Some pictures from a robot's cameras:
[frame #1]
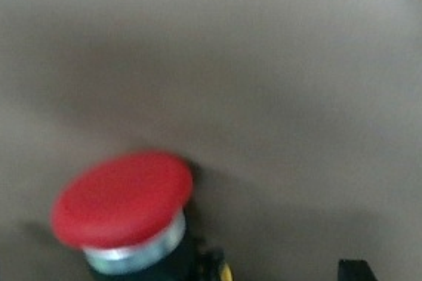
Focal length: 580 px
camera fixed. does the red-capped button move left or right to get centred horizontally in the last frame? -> right
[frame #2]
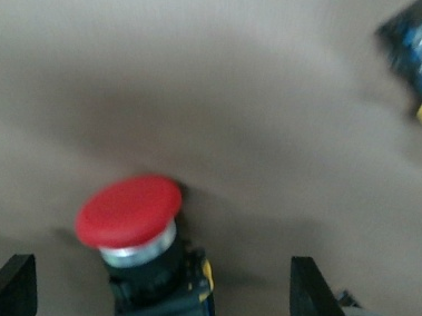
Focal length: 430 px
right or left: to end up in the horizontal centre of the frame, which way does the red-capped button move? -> right
